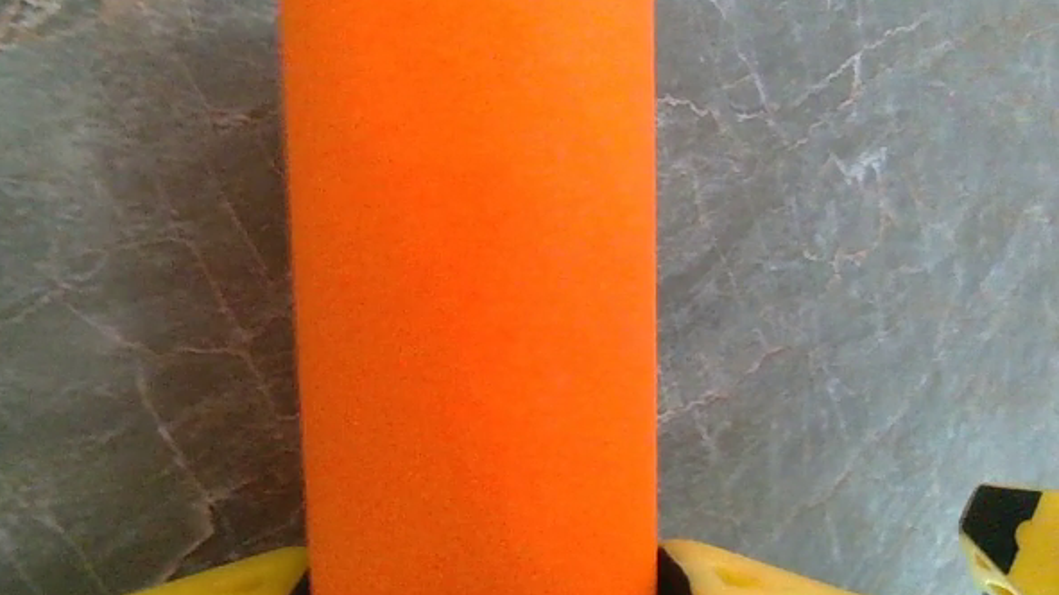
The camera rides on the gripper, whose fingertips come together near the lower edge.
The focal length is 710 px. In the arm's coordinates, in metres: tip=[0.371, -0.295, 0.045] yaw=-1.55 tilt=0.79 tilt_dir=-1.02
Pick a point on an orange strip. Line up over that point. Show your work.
Orange strip: pixel (468, 29)
Going straight down, the gripper lands at: (485, 579)
Gap right in the picture ≈ -0.015 m
Gap up in the picture ≈ 0.063 m
Picture right, in the arm's axes = (cos(yaw), sin(yaw)) = (cos(-1.55), sin(-1.55)) = (0.021, -1.000)
Picture up, in the arm's axes = (-sin(yaw), cos(yaw)) = (1.000, 0.021)
Move = gap right × picture right + gap up × picture up = -0.015 × (0.021, -1.000) + 0.063 × (1.000, 0.021) = (0.063, 0.016) m
Target = tip + move = (0.371, -0.295) + (0.063, 0.016) = (0.434, -0.279) m
Length of the move = √(0.063² + 0.016²) = 0.065 m
Already lined up (within 0.02 m)? 0.065 ≥ 0.02, so no
